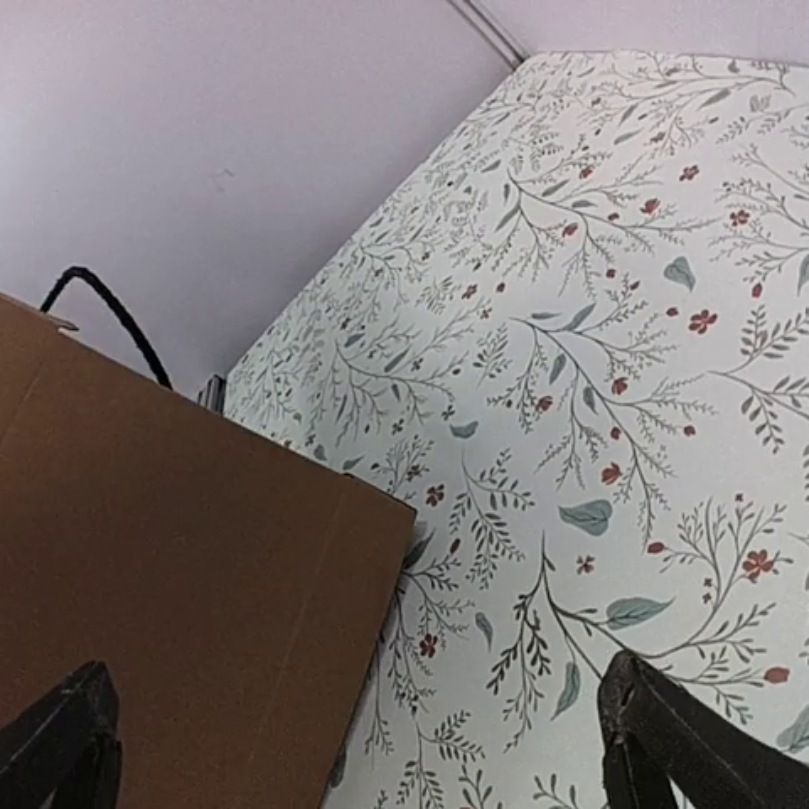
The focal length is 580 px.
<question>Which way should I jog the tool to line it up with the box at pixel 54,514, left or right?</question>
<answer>Left</answer>
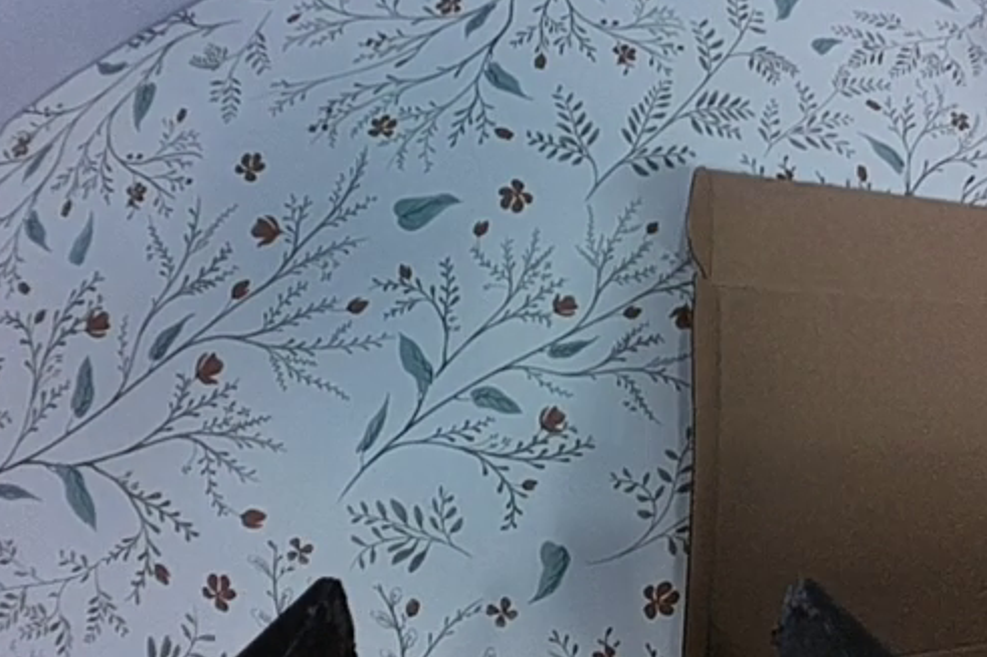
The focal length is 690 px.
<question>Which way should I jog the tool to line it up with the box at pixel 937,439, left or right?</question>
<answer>Right</answer>
